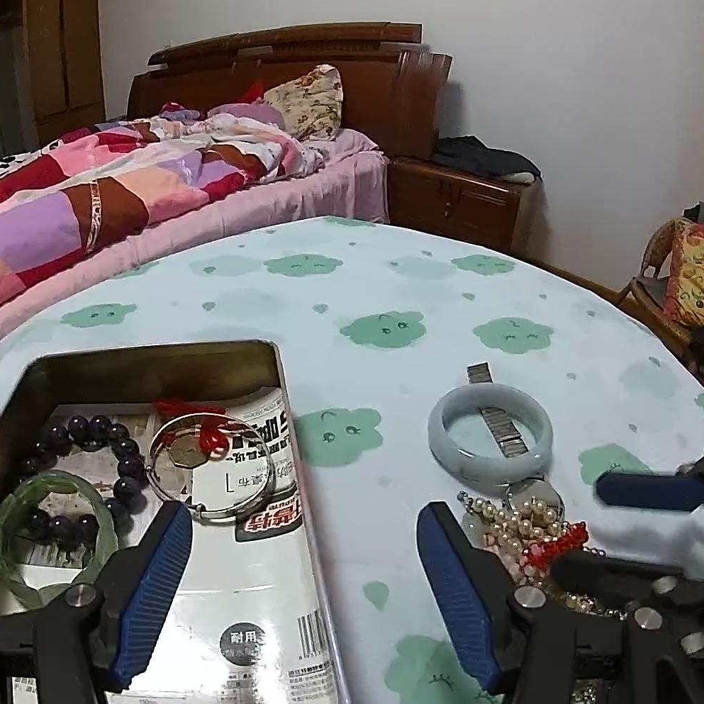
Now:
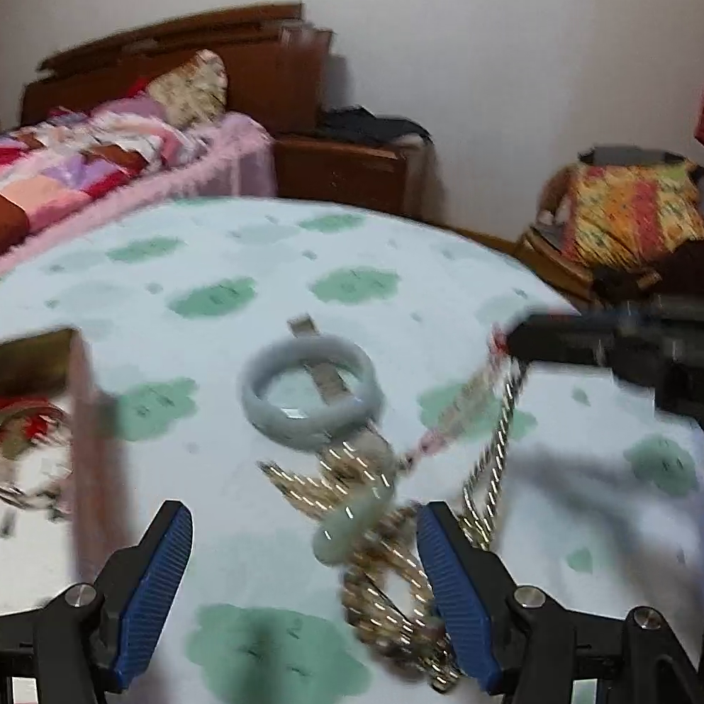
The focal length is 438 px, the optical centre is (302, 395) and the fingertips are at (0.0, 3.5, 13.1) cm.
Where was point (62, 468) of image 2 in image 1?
[249, 486]
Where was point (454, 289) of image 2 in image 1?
[600, 350]
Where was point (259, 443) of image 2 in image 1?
[447, 483]
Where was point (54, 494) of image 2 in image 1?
[240, 512]
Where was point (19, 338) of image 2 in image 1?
[206, 344]
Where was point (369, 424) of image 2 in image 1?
[544, 476]
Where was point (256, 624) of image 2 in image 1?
[450, 656]
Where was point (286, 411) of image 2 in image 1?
[470, 455]
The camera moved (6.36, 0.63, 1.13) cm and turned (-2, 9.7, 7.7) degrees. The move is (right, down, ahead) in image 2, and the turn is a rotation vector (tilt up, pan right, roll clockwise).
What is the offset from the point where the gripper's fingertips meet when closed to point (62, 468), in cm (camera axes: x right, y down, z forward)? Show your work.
Match in image 1: (249, 486)
Lens distortion: too large to triangulate
Depth by eye ≈ 19.1 cm
Right of the camera ≈ -11.9 cm
Down from the camera ≈ 3.6 cm
Offset = (right, down, depth) - fingertips = (-11.9, 3.6, 19.1) - (0.0, 3.5, 13.1) = (-11.9, 0.1, 6.0) cm
Is that point where the fingertips would close? no
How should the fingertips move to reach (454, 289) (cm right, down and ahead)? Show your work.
Match in image 1: (600, 350)
Lens distortion: too large to triangulate
Depth by eye ≈ 31.5 cm
Right of the camera ≈ 11.7 cm
Down from the camera ≈ -8.2 cm
Offset = (right, down, depth) - fingertips = (11.7, -8.2, 31.5) - (0.0, 3.5, 13.1) = (11.7, -11.7, 18.4) cm
Is that point where the fingertips would close? no
